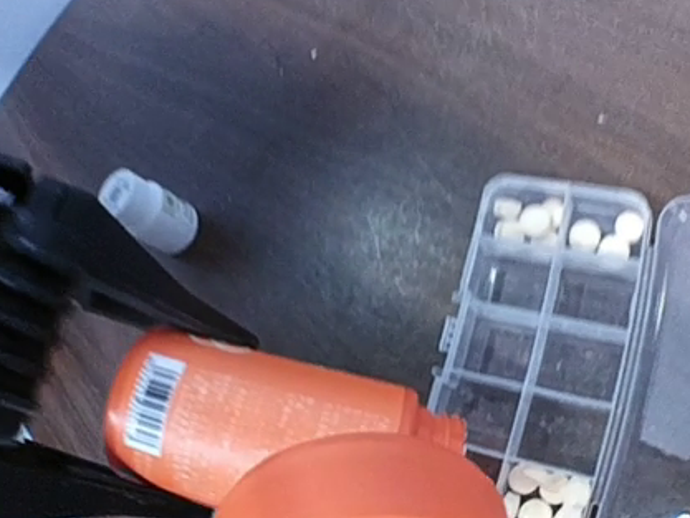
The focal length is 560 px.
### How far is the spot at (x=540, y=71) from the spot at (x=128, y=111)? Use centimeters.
27.1

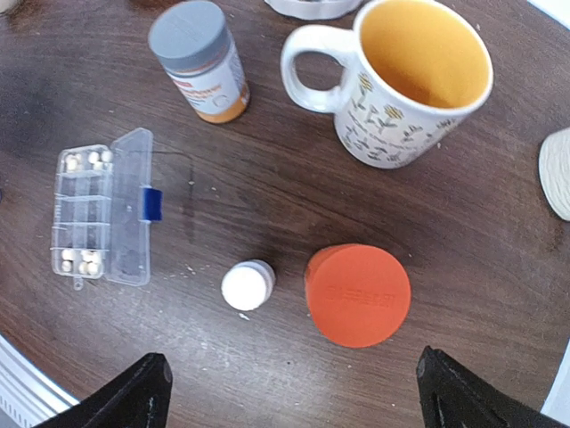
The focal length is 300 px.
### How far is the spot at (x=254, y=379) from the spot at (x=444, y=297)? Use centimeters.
18.4

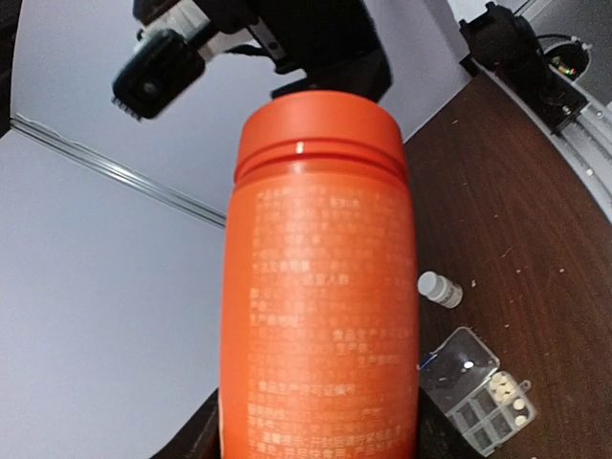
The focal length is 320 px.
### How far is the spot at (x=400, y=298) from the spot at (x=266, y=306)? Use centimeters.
2.9

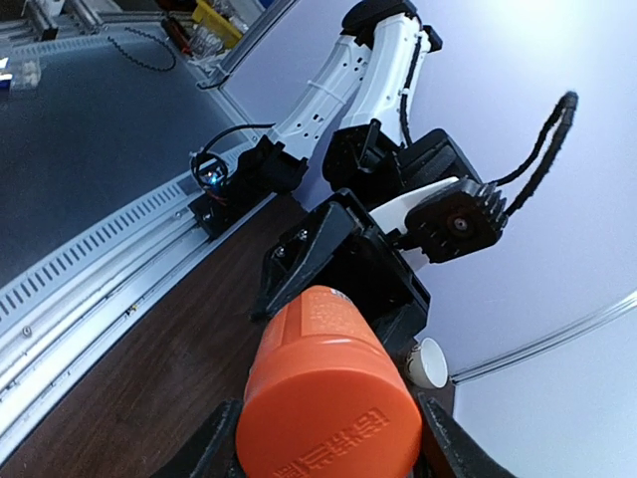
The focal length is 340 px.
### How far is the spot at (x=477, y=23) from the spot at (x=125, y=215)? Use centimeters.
66.2

